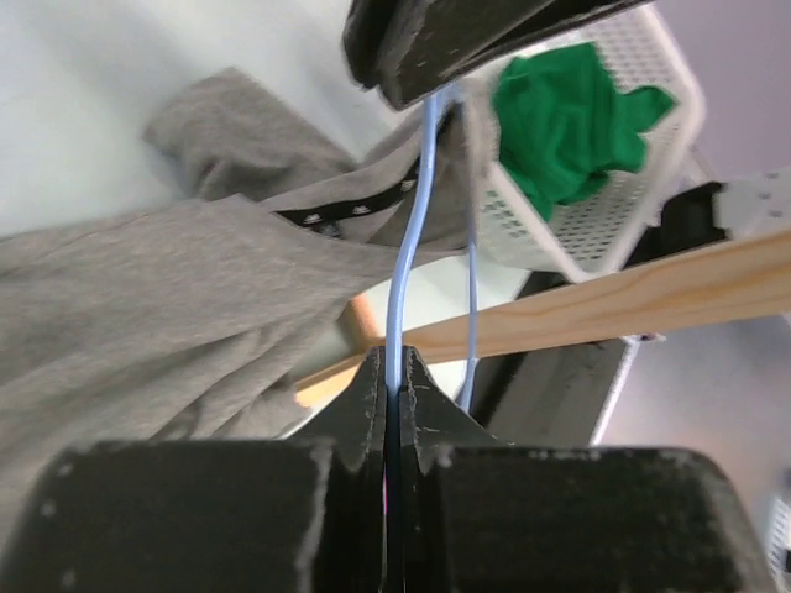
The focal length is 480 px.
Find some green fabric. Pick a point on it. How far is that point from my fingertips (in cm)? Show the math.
Where the fingertips would meet: at (393, 357), depth ~ 14.9 cm
Green fabric: at (570, 130), depth ~ 39.7 cm
Ahead = object depth - fingertip depth = 39.7 - 14.9 = 24.8 cm
Right of the fingertips ~ 14.3 cm
Down from the fingertips ~ -15.8 cm
Total distance = sqrt(ahead**2 + right**2 + down**2) = sqrt(24.8**2 + 14.3**2 + (-15.8)**2) = 32.7 cm
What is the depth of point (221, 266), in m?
0.293
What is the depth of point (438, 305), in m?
0.437
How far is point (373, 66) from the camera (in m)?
0.114
